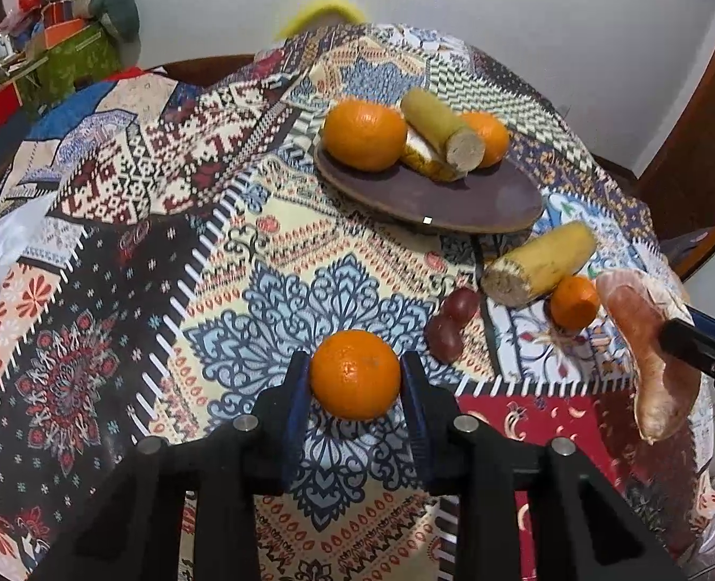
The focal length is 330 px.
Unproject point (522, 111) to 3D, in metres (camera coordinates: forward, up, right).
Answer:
(0.407, 0.276, 0.256)

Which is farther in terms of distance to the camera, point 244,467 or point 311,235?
point 311,235

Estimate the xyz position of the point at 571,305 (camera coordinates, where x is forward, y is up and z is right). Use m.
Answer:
(0.175, -0.011, 0.135)

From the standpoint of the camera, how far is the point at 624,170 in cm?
160.9

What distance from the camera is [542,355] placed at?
17.6cm

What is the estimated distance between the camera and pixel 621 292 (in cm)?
13.1

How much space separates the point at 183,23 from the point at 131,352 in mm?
1520

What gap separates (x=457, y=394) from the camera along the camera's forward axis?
0.156m

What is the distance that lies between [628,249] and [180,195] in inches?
15.86

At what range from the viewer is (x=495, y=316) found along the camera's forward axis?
0.193 meters

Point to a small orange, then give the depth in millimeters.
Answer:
(573, 303), 174 millimeters

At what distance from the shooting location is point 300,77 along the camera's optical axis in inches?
12.21

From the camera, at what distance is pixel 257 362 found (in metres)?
0.146

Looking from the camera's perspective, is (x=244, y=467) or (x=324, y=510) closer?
(x=244, y=467)

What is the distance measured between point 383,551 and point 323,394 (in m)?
0.077

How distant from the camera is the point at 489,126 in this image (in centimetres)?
25.1

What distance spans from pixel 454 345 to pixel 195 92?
2.851 feet

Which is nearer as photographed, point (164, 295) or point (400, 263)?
point (164, 295)
